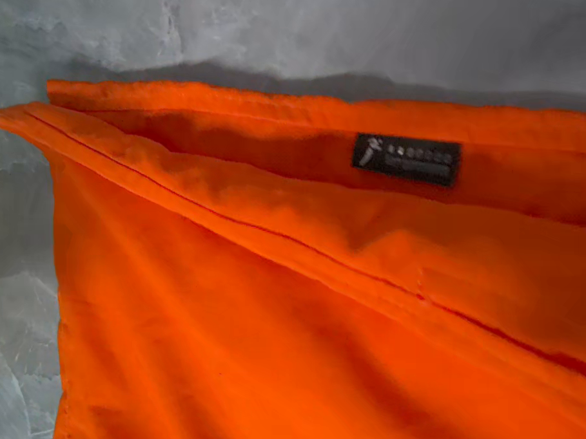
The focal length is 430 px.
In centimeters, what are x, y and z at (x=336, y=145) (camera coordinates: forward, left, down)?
(17.0, -1.8, -2.7)

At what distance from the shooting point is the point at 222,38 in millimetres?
208

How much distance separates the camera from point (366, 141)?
16.2 cm

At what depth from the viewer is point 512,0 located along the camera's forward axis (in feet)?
0.445

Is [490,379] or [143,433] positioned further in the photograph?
[143,433]

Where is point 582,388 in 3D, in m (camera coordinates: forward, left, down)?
(0.100, -0.071, 0.039)

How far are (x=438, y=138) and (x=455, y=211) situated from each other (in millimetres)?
31

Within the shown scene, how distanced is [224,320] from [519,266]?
5.03 inches

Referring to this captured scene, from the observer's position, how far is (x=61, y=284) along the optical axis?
288 mm

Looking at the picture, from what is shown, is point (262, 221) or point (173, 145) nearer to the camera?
point (262, 221)

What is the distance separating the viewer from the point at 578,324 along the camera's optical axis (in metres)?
0.100

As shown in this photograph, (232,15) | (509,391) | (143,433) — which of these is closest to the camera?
(509,391)

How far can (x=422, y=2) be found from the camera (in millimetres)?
152

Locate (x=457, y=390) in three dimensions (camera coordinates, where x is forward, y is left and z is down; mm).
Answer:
(142, -57, 55)

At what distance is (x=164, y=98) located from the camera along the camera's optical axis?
0.723 feet

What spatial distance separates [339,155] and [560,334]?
0.096 metres

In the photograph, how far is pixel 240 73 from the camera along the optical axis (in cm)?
20.3

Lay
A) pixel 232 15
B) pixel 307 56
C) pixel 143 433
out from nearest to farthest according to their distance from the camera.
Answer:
pixel 307 56, pixel 232 15, pixel 143 433

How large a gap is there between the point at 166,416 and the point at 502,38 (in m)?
0.227

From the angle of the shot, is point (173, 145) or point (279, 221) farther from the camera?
point (173, 145)

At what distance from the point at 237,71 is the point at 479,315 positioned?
0.480 ft

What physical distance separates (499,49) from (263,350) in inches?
5.40

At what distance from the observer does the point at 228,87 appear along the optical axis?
8.17 inches
